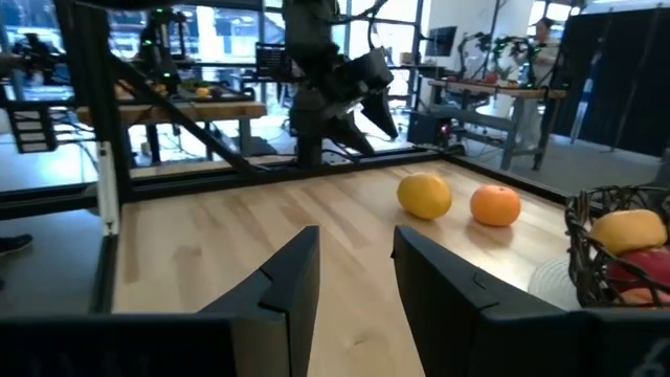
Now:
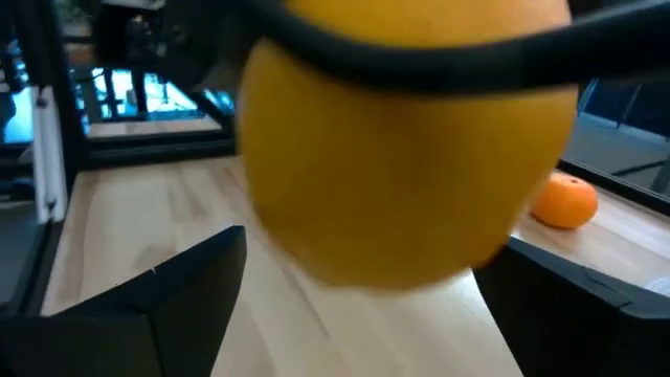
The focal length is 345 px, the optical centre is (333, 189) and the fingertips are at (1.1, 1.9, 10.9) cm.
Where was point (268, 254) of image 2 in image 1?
[265, 250]
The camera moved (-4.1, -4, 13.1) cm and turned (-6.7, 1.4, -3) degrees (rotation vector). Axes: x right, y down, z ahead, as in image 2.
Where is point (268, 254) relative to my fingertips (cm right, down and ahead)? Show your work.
Match in image 1: (265, 250)
Lens distortion: small
Corrected for the turn = (265, 250) rotated by (6.7, -1.4, 3) degrees = (255, 205)
Disparity in y = 205 − 254 = -49 px
Pixels from centre = 205 − 189 = 16 px
Depth = (focal length × move down − pixels from centre × move ahead) ÷ disparity = (345 × (-4) − 16 × 13.1) ÷ (-49) = (-1380 − 209.6) ÷ (-49) = -1589.6 ÷ (-49) = 32.4 cm
Right of the camera = (x − centre x) × depth ÷ focal length = (268 − 333) × 32.4 ÷ 345 = -6.1 cm
Down from the camera = (y − centre y) × depth ÷ focal length = (254 − 189) × 32.4 ÷ 345 = 6.1 cm
Offset = (right, down, depth) − fingertips = (-6.1, 6.1, 32.4) − (1.1, 1.9, 10.9) = (-7.2, 4.2, 21.5) cm
Would the fingertips close on that exact spot? no
